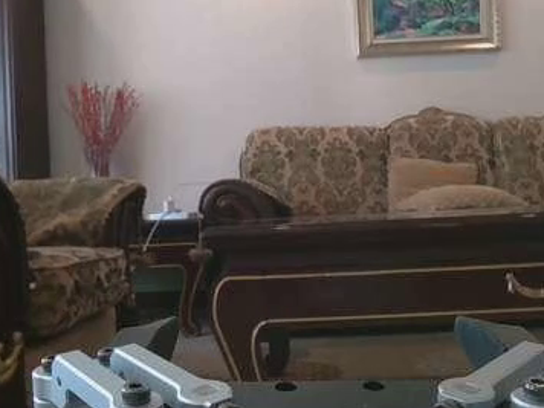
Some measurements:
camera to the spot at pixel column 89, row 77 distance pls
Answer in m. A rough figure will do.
About 3.5 meters.

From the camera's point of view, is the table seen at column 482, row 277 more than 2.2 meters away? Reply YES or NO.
NO.

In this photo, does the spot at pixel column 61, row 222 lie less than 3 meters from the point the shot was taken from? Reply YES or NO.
YES.

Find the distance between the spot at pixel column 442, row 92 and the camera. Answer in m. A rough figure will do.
About 3.4 meters.

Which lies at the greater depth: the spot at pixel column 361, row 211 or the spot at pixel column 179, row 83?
The spot at pixel column 179, row 83.

